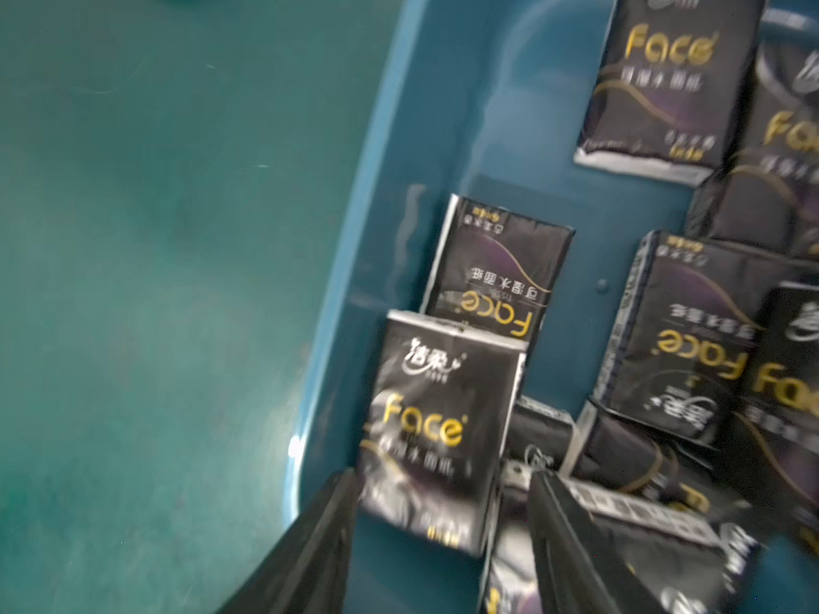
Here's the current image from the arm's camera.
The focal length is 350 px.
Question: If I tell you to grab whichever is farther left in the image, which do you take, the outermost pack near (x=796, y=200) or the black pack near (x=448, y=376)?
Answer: the black pack

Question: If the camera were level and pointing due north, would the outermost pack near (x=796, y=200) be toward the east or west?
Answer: east

